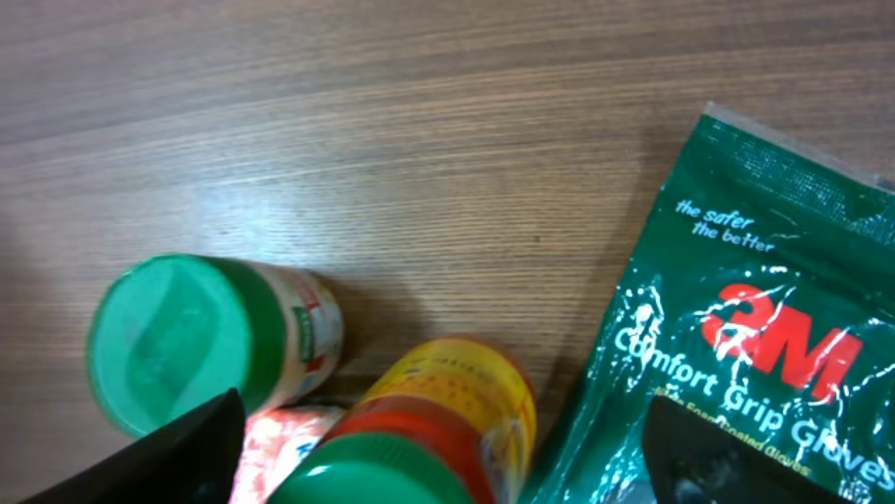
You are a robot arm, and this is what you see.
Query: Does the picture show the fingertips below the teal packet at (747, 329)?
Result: yes
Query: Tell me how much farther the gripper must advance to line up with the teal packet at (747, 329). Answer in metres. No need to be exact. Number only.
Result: 0.09
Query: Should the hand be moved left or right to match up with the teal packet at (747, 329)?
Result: right
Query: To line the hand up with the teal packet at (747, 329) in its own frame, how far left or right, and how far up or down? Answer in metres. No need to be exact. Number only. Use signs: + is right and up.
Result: 0.13, -0.04
